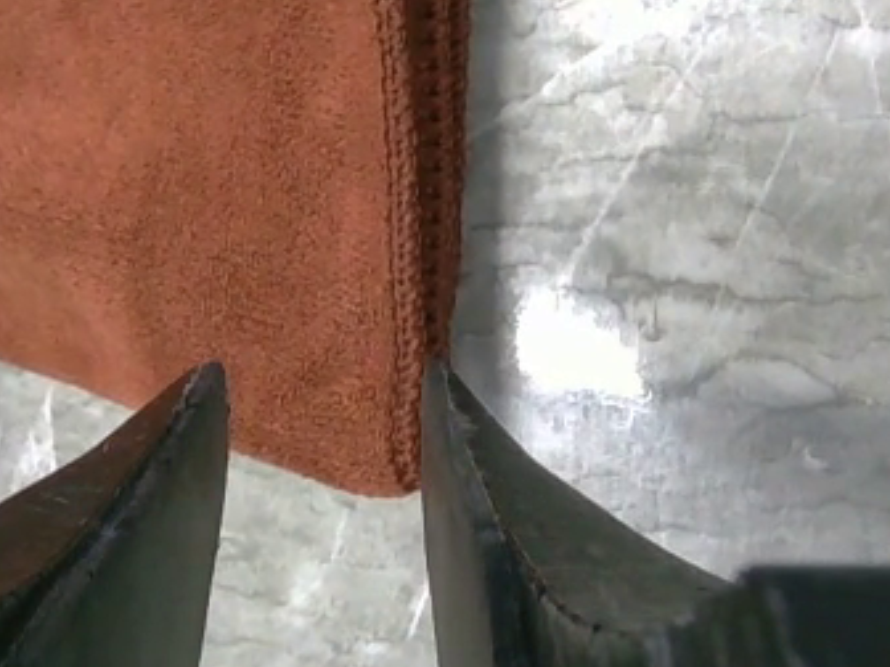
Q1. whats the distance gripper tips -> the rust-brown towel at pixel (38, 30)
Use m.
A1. Around 0.128 metres to the rust-brown towel.

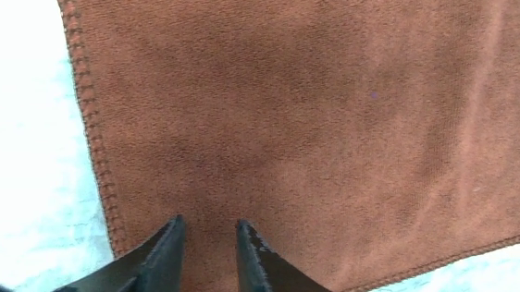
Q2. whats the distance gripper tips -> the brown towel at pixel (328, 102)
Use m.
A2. Around 0.072 metres to the brown towel.

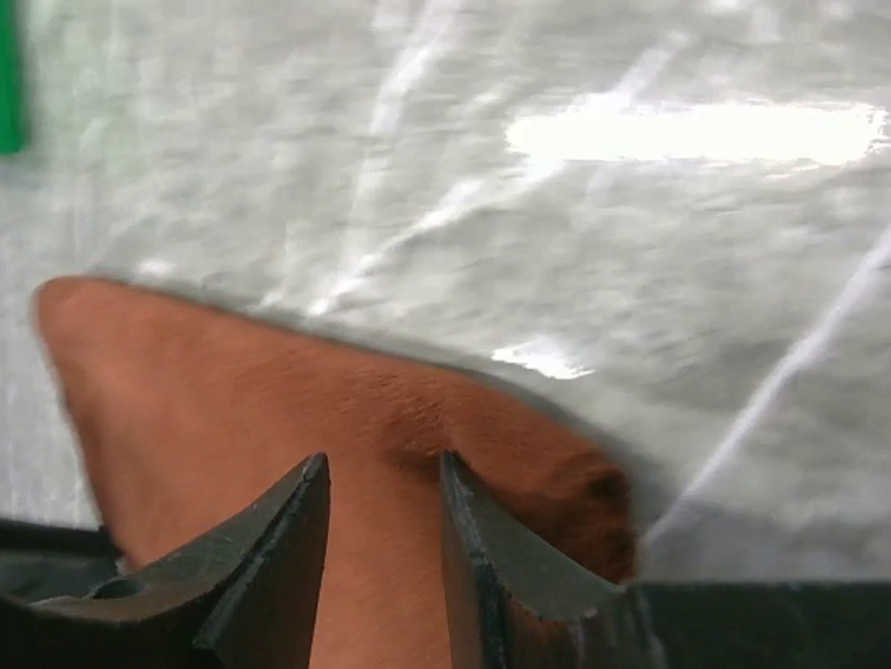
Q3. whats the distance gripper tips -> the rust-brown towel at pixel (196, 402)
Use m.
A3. Around 0.117 metres to the rust-brown towel.

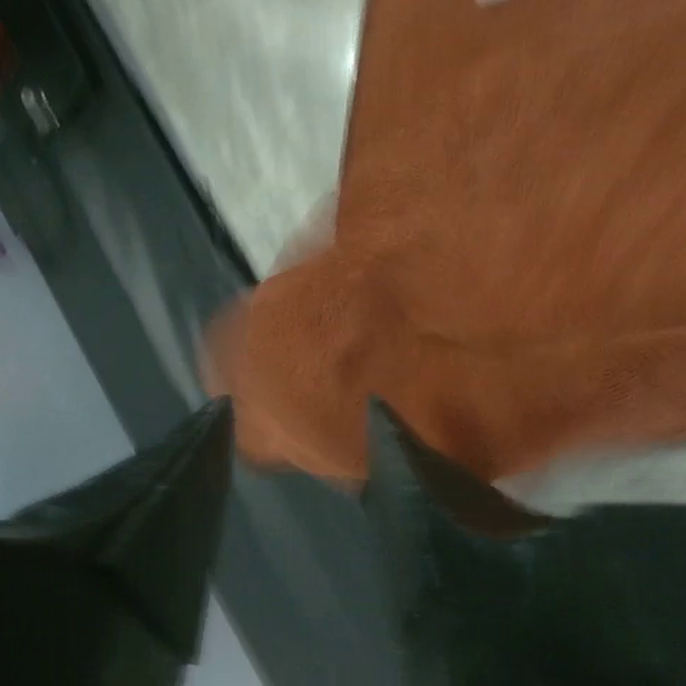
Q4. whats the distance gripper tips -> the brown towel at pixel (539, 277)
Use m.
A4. Around 0.110 metres to the brown towel.

